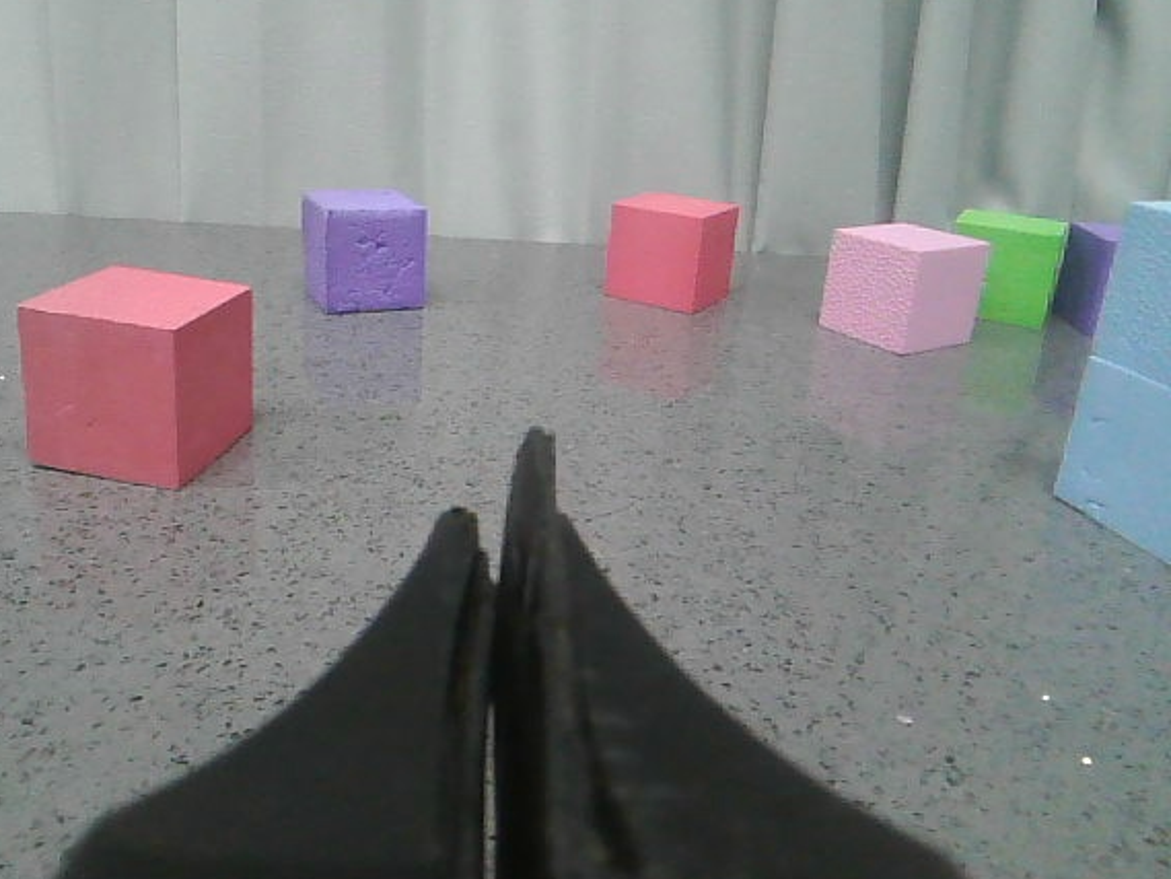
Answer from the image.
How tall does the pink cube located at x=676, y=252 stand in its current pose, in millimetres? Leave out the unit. 60
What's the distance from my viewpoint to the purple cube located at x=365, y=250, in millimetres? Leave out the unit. 571
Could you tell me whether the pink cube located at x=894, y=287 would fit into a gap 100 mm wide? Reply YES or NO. YES.
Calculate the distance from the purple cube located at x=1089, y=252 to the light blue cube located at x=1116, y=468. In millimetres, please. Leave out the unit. 310
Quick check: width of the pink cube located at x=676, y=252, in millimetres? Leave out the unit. 80
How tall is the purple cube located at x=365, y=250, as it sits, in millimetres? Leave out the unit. 60
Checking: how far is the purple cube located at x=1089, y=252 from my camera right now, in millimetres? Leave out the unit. 634
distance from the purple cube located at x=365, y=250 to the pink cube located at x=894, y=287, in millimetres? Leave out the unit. 297
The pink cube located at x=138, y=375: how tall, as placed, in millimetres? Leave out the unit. 62
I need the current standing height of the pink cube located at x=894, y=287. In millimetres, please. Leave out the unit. 59
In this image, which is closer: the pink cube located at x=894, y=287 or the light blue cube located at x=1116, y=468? light blue cube
